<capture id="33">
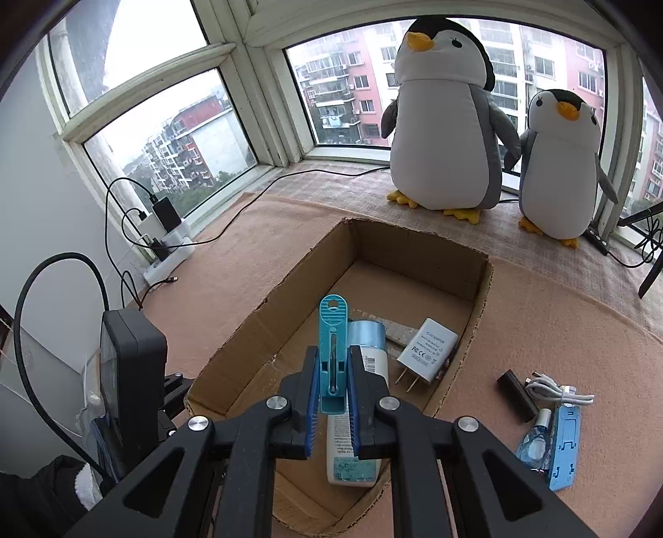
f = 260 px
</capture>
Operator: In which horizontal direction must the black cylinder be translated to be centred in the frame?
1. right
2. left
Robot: 2. left
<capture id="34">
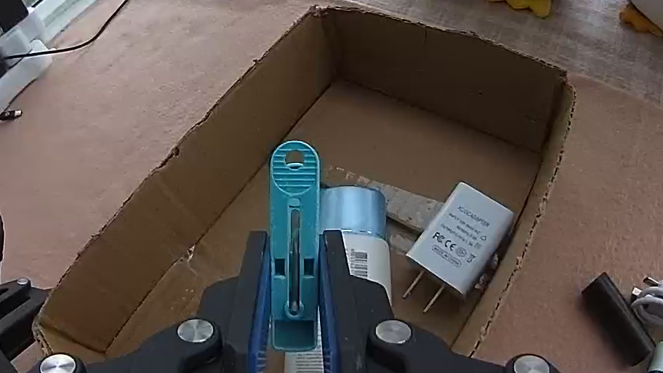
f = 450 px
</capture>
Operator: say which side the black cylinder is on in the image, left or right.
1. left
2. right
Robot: 2. right
